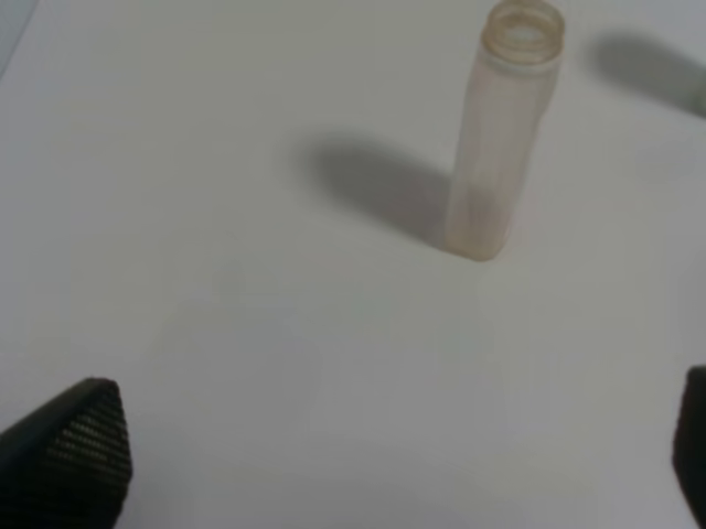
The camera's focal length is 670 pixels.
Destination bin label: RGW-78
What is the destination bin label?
RGW-78

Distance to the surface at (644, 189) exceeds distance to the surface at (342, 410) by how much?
around 11 cm

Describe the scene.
A pale, translucent bottle with an open top stands on a plain whitish surface, casting a soft shadow to its left. Dark gripper fingers show at the lower left and right edges. Another shadow and a sliver of something are at the upper right edge.

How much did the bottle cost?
I can't tell its price from the photo.

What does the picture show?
It shows an open, translucent bottle on a light surface, seen between two dark gripper fingers.

